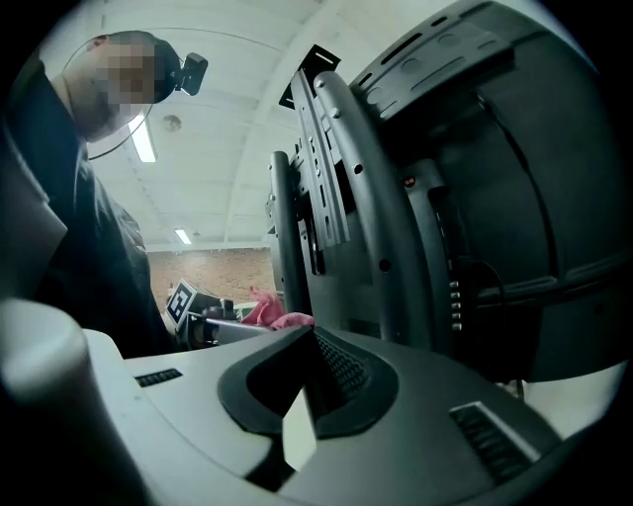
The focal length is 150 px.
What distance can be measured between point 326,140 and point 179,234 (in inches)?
141.62

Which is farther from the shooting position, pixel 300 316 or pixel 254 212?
pixel 254 212

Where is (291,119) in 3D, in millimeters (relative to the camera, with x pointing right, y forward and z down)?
(-242, 1305, -1453)

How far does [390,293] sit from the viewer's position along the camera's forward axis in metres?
0.128

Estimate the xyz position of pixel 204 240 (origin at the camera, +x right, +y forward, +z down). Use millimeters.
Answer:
(-3103, 3699, -326)

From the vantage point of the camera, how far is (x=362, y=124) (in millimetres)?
128

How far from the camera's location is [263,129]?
4.485 feet

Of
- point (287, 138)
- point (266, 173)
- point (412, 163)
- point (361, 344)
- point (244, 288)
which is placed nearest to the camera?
point (361, 344)

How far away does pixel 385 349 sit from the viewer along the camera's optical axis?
0.068 meters

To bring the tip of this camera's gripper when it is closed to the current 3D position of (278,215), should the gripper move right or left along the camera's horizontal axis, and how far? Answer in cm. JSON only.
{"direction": "left", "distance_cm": 6.3}

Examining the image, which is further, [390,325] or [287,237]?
[287,237]

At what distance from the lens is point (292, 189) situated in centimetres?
30.6

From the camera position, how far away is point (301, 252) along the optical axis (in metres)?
0.284

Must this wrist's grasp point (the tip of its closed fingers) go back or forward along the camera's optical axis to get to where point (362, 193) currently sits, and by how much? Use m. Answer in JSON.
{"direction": "forward", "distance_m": 0.025}

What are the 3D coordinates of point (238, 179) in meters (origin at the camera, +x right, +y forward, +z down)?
(-1.150, 2.036, -1.123)

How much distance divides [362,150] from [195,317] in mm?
295

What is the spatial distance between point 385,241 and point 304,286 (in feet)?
0.613

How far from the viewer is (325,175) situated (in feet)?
0.673

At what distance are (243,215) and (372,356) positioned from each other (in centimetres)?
354.7

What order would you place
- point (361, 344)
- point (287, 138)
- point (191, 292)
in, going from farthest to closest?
1. point (287, 138)
2. point (191, 292)
3. point (361, 344)

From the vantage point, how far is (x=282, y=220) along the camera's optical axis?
283mm

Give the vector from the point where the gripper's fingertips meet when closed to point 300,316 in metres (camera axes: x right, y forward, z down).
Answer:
(-0.010, 0.075, 0.030)

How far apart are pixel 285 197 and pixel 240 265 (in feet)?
14.314

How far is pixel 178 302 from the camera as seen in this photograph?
18.3 cm

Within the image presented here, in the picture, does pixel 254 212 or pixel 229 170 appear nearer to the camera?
pixel 229 170

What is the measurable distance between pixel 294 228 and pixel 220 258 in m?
4.410

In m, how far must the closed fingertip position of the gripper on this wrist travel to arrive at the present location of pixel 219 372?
0.068
